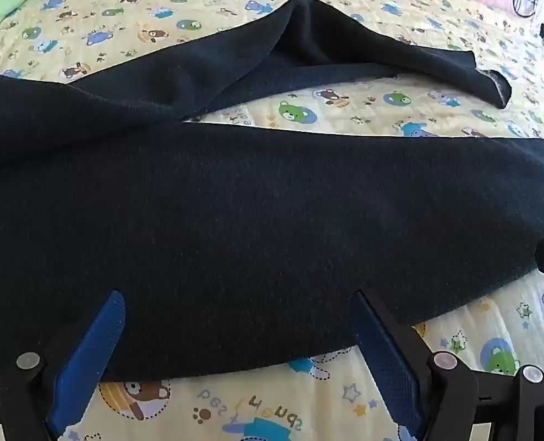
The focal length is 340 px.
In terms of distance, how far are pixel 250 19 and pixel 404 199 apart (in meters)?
0.311

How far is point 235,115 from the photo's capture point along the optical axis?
0.884 feet

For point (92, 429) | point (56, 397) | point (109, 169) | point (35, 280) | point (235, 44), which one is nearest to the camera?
point (56, 397)

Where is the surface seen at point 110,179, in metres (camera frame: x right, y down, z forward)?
(-0.098, -0.024, 0.189)

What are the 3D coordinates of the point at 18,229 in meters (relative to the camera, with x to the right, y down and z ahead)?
(-0.150, 0.008, 0.161)

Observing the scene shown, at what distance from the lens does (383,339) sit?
88 mm

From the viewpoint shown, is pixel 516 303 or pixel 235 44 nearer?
pixel 516 303

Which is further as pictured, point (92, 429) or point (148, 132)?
point (148, 132)

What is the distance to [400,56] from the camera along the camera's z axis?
31.5cm

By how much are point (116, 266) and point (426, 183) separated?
0.203 m

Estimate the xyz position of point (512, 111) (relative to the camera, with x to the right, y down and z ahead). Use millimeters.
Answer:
(300, -125, 324)

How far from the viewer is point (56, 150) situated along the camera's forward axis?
19.2cm

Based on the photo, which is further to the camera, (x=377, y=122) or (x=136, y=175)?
(x=377, y=122)

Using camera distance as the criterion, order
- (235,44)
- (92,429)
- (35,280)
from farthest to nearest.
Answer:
(235,44)
(35,280)
(92,429)

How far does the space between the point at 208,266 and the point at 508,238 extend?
0.198 m

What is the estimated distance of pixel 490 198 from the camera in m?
0.215

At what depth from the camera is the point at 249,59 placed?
27.2 cm

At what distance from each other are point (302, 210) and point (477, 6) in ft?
2.557

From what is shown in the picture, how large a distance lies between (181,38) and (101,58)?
0.299ft

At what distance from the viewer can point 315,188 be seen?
0.209 metres

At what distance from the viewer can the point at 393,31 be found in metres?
0.413

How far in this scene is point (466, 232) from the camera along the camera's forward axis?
7.73 inches

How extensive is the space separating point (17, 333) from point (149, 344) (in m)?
0.075
